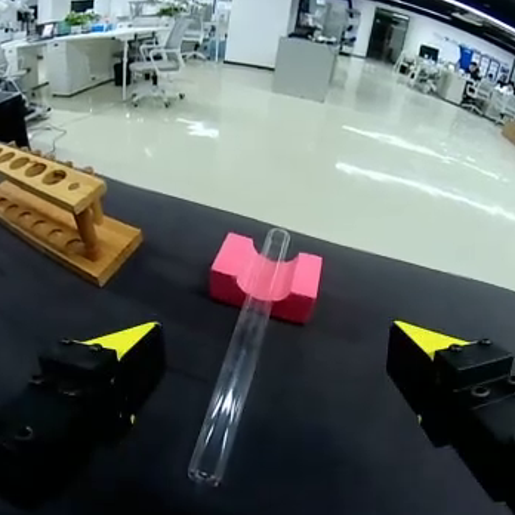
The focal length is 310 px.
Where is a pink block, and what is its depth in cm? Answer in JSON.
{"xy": [293, 293], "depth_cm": 21.8}
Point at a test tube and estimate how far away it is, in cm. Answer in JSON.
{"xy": [221, 423], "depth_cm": 16.1}
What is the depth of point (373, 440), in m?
0.16
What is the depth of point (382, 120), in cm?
343.7
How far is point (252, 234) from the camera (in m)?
0.31
